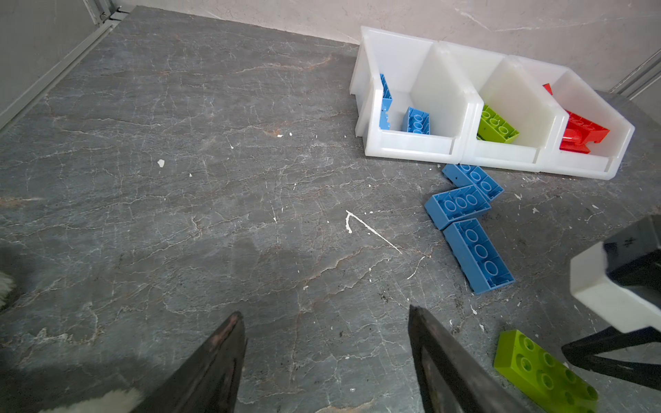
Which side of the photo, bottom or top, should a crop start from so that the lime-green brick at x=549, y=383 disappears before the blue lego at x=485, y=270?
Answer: Bottom
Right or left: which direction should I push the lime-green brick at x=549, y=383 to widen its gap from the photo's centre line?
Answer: Right
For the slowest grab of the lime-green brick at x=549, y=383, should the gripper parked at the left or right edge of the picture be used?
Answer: Left
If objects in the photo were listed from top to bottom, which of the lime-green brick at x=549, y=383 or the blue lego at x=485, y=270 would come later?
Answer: The lime-green brick
